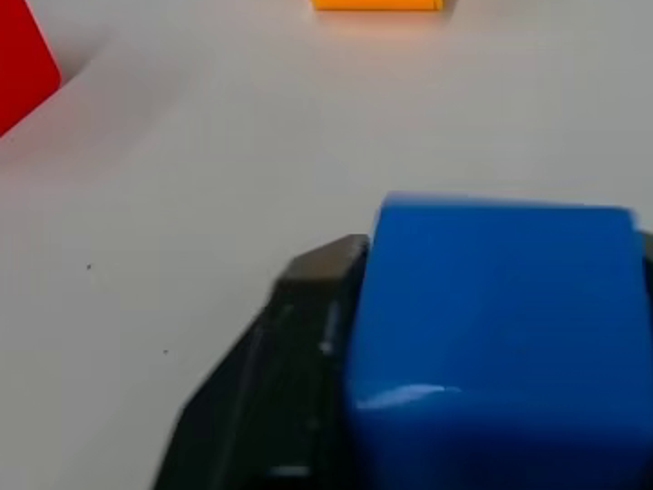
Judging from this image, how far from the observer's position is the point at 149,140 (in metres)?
0.15

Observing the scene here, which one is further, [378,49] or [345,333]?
[378,49]

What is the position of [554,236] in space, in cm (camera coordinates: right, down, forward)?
(2.5, -0.1, 7.5)

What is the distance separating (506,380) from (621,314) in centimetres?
1.4

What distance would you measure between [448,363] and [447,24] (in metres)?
0.12

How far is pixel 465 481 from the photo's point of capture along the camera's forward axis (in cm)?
7.0

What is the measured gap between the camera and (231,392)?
2.60 inches

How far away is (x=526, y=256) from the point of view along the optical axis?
0.07 m

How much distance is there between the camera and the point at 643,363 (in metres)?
0.06

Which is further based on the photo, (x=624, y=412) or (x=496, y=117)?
(x=496, y=117)

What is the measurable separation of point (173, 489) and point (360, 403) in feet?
0.06

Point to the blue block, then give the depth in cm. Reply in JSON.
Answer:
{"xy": [506, 360], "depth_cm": 6.5}

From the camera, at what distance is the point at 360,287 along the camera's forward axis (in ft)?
0.26

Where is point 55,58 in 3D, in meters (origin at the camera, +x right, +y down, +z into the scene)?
(-0.062, -0.043, 0.169)

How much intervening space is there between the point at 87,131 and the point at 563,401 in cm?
11.8

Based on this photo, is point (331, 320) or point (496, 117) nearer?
point (331, 320)

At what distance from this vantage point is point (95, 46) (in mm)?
171

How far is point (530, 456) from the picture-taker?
0.212ft
